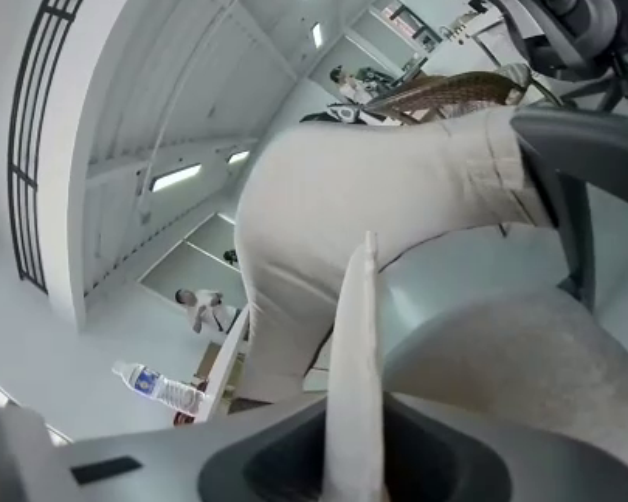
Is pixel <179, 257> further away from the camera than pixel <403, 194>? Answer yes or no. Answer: Yes
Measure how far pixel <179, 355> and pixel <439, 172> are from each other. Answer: They're about 3.724 m apart.
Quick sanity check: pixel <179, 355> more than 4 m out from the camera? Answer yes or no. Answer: No
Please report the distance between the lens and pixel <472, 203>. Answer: Approximately 0.179 m.
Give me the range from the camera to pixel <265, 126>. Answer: The camera is 5.684 m from pixel <265, 126>.
